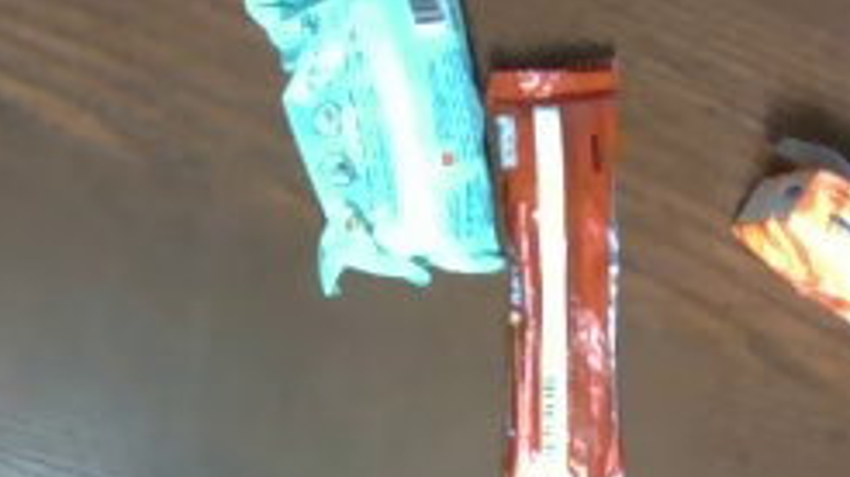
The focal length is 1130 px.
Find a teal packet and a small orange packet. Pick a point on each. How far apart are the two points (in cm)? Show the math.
Teal packet: pixel (364, 32), depth ≈ 38.5 cm
Small orange packet: pixel (558, 105), depth ≈ 41.2 cm
Difference in the image plane ≈ 7.3 cm
Depth difference = 41.2 - 38.5 = 2.7 cm
Total distance = sqrt(difference in the image plane^2 + depth difference^2) = sqrt(7.3^2 + 2.7^2) = 7.8 cm
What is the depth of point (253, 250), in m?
0.423
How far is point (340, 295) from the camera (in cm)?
42.8
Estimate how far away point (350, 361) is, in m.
0.430
